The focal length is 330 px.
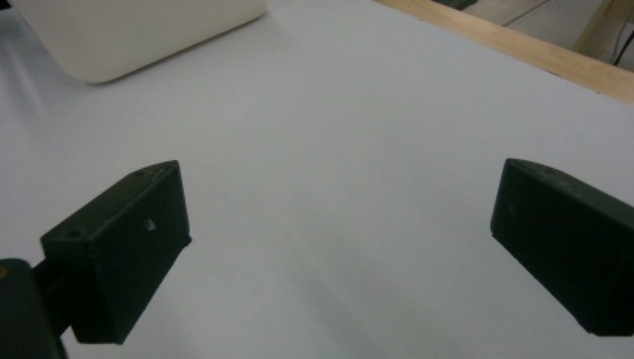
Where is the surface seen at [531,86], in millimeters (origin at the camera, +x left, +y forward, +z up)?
(-203, 305, 88)

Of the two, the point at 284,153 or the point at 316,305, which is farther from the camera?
the point at 284,153

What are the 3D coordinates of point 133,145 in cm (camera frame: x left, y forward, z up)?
(15.3, 27.0, 2.8)

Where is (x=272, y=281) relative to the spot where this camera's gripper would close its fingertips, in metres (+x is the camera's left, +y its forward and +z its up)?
(0.034, 0.078, -0.054)

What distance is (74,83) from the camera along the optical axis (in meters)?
0.336

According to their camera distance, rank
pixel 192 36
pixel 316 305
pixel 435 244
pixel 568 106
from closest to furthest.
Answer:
pixel 316 305 → pixel 435 244 → pixel 568 106 → pixel 192 36

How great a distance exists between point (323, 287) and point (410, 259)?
55 mm

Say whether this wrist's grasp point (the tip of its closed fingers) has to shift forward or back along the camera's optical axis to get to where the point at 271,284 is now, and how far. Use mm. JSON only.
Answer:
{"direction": "forward", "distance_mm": 77}

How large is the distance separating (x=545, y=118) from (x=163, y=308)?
1.052 feet

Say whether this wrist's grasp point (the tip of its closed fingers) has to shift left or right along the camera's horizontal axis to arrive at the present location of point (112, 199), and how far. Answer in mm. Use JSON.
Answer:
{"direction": "left", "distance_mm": 54}

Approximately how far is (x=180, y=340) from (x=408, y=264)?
13.5cm

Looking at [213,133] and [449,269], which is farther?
[213,133]

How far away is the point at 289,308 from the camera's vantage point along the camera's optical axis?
0.591 ft

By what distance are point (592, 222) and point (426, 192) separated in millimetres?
164

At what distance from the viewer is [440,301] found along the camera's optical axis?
180 mm

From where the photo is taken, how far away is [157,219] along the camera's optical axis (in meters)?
0.078

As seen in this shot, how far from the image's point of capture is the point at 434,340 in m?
0.168

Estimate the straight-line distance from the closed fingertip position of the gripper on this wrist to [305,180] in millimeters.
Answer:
129

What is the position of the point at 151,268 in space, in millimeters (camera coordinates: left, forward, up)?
(38, 75, -21)

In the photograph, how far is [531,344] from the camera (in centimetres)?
16.5

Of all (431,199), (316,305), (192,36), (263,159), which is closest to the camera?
(316,305)

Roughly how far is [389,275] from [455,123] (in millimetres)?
154

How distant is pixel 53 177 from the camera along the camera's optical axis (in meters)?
0.250

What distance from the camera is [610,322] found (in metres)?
0.065

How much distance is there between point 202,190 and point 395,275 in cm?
14.6

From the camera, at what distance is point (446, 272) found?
7.51 inches

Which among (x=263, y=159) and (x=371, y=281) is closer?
(x=371, y=281)
